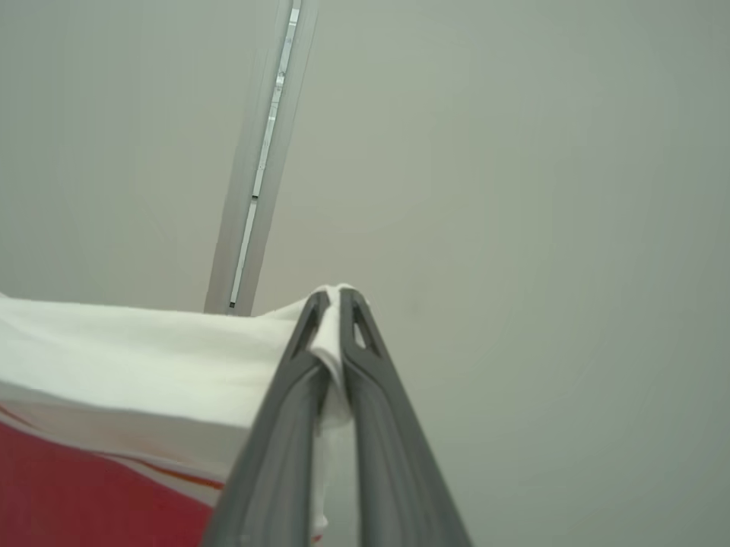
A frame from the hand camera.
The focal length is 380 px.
Q1. Could you estimate how far the surface at (160, 43) is from the camera?
A1. 58.3 cm

Q2. Checking: how far is the surface at (160, 43) from the surface at (366, 283)?
A2. 53.0 cm

Q3. Please determine how far apart the surface at (179, 290) and the surface at (482, 166) are.
A3. 52.6 cm

